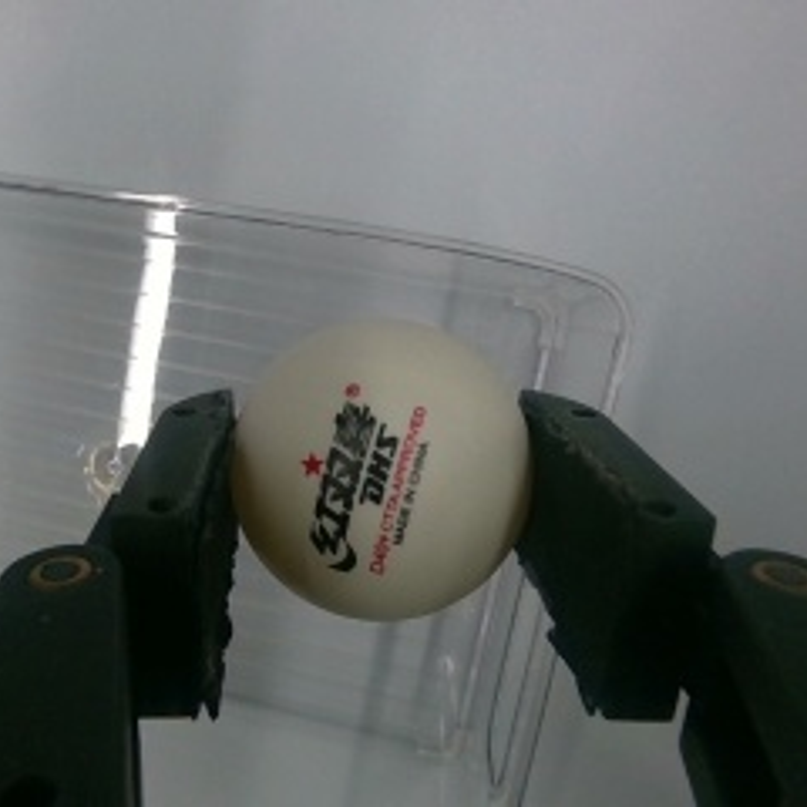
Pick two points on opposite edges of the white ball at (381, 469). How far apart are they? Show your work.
Actual span ≈ 3.4 cm
Edges: (233, 469), (529, 469)
Span in the image = 529 − 233 = 296 px
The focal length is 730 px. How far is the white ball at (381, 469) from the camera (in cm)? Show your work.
Depth = focal length × actual span / span in the image = 730 × 3.4 / 296 = 8.4 cm
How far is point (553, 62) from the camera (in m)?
0.208
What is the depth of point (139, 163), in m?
0.232
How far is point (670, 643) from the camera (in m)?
0.065
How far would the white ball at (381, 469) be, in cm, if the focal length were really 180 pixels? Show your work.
Depth = focal length × actual span / span in the image = 180 × 3.4 / 296 = 2.1 cm
